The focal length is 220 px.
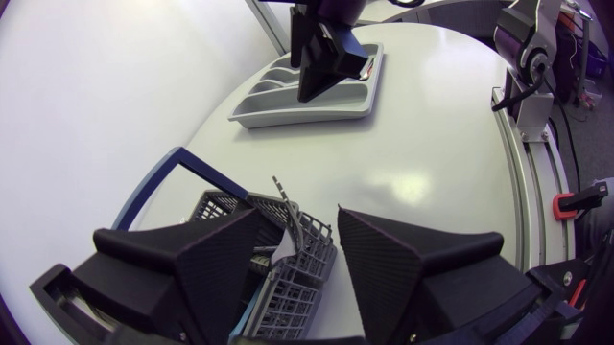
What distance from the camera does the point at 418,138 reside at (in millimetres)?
299

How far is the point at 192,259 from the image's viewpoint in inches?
1.82

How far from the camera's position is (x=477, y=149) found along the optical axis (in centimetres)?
23.3

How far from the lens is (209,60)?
0.814m

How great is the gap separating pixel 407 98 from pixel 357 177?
19.1cm

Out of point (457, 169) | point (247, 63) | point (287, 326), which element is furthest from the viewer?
point (247, 63)

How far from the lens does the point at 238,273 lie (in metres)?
0.077

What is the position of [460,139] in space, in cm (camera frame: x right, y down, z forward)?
(24.1, -2.5, 25.8)

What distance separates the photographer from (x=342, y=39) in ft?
0.478

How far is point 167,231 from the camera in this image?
54 mm

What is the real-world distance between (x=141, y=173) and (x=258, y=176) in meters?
0.481

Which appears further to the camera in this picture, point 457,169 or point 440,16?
point 440,16

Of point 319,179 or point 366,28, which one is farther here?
point 366,28

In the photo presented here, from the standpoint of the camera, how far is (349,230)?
0.091m

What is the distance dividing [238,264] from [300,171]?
30.2 cm

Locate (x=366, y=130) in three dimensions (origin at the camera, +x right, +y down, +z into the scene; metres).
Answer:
(0.118, -0.044, 0.362)

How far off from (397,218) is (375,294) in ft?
0.675

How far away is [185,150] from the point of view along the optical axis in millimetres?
170

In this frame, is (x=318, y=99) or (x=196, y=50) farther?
(x=196, y=50)

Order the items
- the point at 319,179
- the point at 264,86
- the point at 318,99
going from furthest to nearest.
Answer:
the point at 264,86, the point at 318,99, the point at 319,179

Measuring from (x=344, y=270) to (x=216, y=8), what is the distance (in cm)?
111.2

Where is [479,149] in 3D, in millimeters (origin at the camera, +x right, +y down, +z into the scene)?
(259, -9, 231)

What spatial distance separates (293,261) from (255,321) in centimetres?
6.5
